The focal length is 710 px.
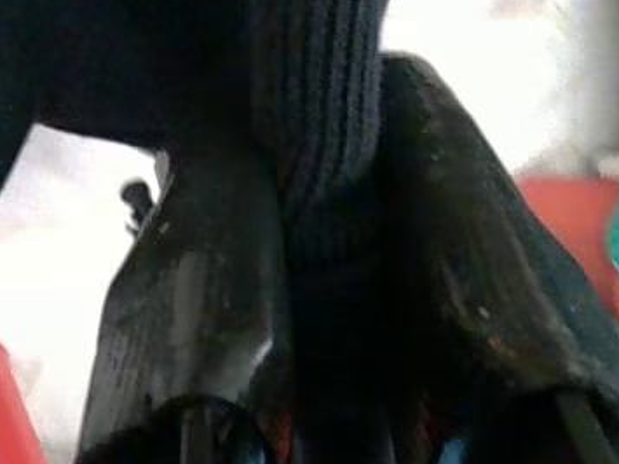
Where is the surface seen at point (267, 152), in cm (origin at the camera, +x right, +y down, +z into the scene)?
(-0.4, -0.8, 6.9)

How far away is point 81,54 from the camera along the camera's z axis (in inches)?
3.21

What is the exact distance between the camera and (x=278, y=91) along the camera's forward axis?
0.214 ft

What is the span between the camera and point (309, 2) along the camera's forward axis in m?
0.061

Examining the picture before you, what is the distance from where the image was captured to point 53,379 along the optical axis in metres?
0.796

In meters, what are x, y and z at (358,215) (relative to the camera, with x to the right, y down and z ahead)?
(0.005, -0.002, 0.069)

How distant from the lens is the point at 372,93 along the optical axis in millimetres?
66

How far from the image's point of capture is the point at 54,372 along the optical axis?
0.796 metres

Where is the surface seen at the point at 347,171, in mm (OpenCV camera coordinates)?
(4, -6, 68)

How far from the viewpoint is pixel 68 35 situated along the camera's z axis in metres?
0.080

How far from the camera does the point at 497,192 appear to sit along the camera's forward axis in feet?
0.209

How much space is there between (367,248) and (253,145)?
1.5cm

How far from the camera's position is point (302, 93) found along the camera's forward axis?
64mm

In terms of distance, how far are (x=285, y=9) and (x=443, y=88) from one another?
0.069ft
